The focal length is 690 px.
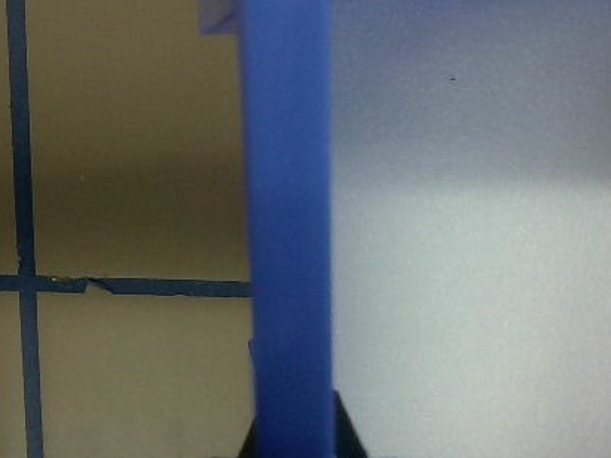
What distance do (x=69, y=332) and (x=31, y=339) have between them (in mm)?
23

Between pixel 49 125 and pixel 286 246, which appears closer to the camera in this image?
pixel 286 246

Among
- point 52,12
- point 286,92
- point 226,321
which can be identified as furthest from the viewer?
point 226,321

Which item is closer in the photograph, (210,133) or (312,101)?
(312,101)

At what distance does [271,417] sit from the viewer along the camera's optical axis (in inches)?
4.33

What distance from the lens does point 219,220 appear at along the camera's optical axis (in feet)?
1.29

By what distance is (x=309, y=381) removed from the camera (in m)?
0.11

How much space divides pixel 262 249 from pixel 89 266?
318 millimetres

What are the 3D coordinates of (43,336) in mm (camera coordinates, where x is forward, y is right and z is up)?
(405, -156, -65)

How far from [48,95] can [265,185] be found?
1.020 feet

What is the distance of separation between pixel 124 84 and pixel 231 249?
112mm

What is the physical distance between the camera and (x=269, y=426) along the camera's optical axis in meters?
0.11

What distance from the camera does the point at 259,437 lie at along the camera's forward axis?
11.1cm

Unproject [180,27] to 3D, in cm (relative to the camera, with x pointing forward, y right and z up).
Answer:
(36.5, -6.8, 11.0)

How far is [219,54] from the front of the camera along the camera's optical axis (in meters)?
0.37

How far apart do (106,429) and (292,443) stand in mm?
345

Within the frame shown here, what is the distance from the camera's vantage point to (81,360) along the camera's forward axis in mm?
410

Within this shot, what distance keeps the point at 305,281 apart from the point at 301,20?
38 millimetres

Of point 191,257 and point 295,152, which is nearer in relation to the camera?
point 295,152

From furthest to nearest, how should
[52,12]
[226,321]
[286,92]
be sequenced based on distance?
1. [226,321]
2. [52,12]
3. [286,92]

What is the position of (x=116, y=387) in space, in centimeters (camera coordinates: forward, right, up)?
(41.6, -11.4, -9.6)

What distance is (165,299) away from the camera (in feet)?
1.32

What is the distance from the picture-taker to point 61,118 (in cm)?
37.4
